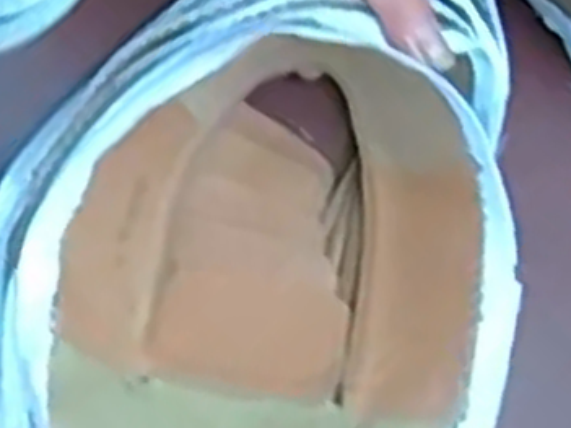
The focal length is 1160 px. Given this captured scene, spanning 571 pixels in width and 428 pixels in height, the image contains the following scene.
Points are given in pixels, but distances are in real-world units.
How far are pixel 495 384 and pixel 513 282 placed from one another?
43mm

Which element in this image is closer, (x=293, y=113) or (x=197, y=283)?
(x=197, y=283)

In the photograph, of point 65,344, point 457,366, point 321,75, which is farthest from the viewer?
point 321,75

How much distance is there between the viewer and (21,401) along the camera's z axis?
42.9 cm

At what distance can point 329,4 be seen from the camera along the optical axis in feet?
1.526

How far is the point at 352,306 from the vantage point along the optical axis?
50.2 cm

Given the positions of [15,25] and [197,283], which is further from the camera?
[15,25]

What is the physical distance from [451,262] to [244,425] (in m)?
0.110

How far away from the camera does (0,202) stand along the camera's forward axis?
0.477m

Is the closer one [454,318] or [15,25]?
[454,318]

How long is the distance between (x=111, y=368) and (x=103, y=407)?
0.054 ft

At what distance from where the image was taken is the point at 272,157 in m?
0.535

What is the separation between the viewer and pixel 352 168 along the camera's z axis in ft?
1.728

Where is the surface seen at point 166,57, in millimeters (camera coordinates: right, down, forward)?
(-46, -61, 455)

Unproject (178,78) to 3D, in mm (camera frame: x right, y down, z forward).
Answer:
(-41, -52, 452)

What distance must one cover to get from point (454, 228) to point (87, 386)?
16.6 cm

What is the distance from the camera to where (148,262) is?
18.65 inches

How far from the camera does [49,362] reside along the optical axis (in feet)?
1.389

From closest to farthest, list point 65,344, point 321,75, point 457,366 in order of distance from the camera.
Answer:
point 65,344 → point 457,366 → point 321,75

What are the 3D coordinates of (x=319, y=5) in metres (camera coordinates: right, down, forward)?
(0.014, -0.083, 0.461)

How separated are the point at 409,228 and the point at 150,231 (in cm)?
11.1

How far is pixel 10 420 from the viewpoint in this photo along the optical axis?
17.08 inches
